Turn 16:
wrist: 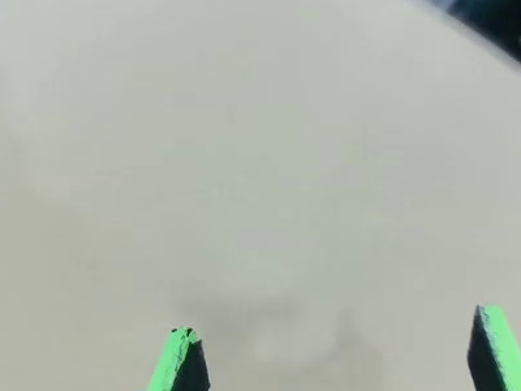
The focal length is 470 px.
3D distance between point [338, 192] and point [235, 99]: 0.120 meters
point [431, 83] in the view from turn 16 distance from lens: 0.438 meters
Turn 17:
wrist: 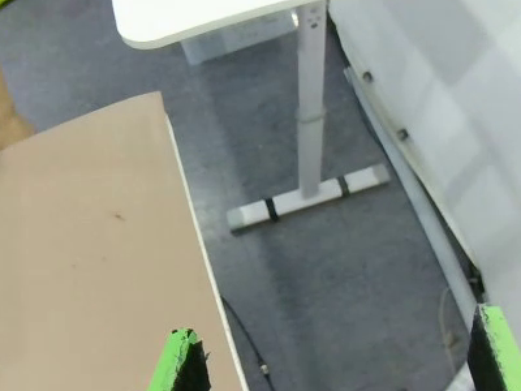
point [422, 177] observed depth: 1.309 meters
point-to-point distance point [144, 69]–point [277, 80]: 0.559 meters
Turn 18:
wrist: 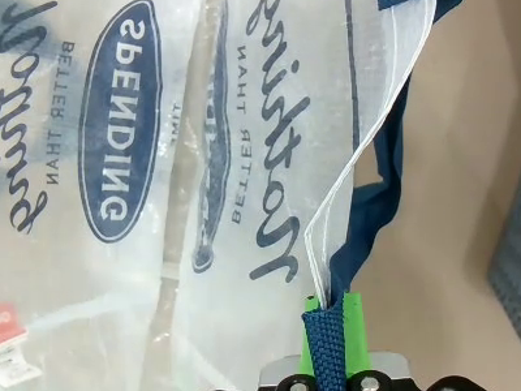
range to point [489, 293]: 0.318 meters
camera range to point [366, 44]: 0.124 meters
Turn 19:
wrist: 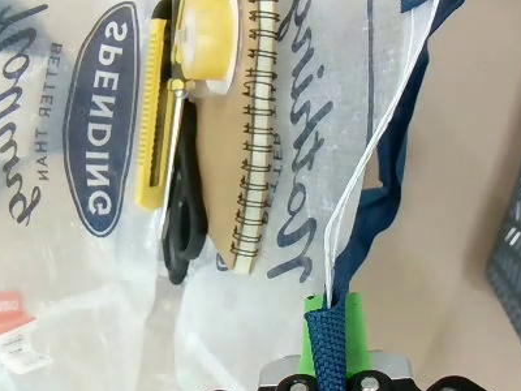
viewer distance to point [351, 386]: 0.103 meters
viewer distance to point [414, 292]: 0.328 meters
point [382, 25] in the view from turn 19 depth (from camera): 0.120 meters
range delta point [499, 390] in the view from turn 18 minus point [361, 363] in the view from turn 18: 0.213 meters
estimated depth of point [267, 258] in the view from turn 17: 1.434 meters
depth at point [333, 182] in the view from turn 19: 0.139 meters
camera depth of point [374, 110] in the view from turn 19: 0.124 meters
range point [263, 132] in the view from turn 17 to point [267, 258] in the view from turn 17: 0.490 meters
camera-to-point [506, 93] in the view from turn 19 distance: 0.306 meters
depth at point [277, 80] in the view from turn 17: 1.818 meters
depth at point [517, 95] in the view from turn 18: 0.304 meters
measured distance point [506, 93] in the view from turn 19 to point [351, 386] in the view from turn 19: 0.282 meters
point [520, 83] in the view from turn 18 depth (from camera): 0.303 meters
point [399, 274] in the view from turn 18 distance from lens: 0.329 meters
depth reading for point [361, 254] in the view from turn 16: 0.372 meters
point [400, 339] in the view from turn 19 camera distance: 0.332 meters
